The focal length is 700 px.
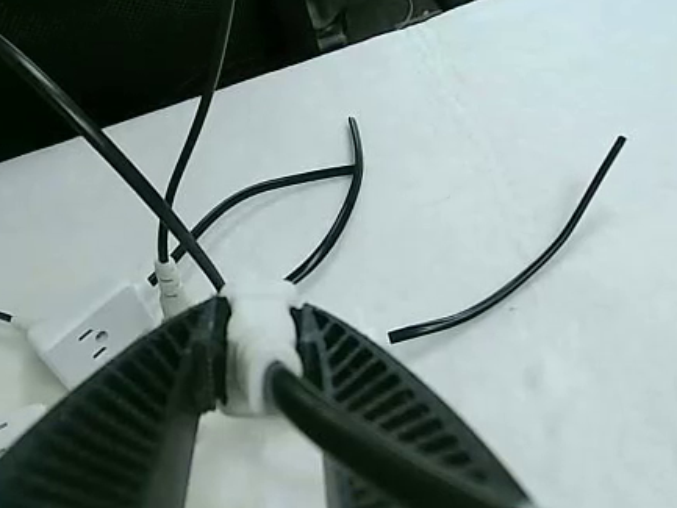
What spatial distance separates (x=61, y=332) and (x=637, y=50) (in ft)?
1.026

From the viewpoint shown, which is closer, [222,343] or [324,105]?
[222,343]

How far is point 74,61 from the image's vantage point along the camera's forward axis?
544 millimetres

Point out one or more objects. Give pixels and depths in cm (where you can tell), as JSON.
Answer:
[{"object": "loose cord", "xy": [510, 286]}, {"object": "white plug", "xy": [254, 314], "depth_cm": 12.4}, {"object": "black cord", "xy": [88, 128]}]

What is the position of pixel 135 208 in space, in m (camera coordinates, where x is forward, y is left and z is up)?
(0.383, 0.112, 0.025)

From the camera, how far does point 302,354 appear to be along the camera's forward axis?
0.117 metres

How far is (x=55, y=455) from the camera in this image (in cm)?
8.9

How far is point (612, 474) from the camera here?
23.2 cm

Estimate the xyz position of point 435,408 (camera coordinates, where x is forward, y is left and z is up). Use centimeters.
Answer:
(10.3, -1.4, -2.2)

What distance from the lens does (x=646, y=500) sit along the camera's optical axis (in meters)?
0.224

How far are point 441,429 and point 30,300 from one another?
1.002ft

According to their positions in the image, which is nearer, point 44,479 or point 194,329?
point 44,479

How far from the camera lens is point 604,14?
40.2 centimetres

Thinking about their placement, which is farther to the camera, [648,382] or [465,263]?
[465,263]

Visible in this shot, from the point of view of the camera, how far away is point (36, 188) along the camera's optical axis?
16.58 inches

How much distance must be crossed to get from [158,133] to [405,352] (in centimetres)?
23.4

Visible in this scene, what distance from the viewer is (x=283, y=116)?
40.9 cm

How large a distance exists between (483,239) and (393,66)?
15.4 centimetres
